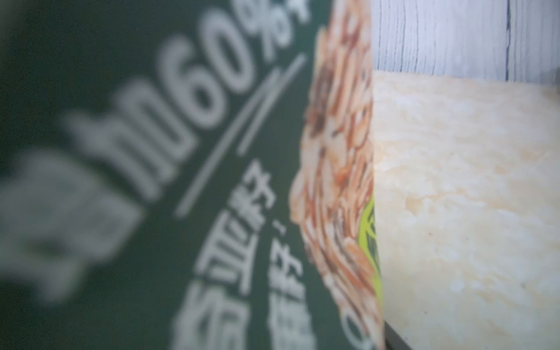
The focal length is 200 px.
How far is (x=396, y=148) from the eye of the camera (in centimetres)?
21.3

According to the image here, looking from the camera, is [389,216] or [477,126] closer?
[389,216]

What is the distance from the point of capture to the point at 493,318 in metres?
0.12

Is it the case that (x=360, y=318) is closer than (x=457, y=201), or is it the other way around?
(x=360, y=318)

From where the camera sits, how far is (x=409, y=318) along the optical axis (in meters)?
0.12

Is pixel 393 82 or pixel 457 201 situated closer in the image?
pixel 457 201

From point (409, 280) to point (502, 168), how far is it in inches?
6.35

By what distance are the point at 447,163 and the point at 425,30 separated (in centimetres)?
23.2

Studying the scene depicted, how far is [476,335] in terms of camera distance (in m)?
0.12

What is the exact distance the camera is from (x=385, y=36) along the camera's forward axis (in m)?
0.32

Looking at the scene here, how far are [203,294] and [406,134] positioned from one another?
260 millimetres

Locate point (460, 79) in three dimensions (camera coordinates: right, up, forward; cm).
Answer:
(28.1, 15.0, 30.0)

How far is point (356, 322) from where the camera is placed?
71 millimetres

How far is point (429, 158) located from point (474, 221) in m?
0.07

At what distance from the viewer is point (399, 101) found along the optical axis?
0.27 metres

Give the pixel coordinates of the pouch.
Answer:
(151, 181)

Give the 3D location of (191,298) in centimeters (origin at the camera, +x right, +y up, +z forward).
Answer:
(-1.6, -2.0, 3.6)

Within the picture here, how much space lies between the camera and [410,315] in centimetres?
12.3
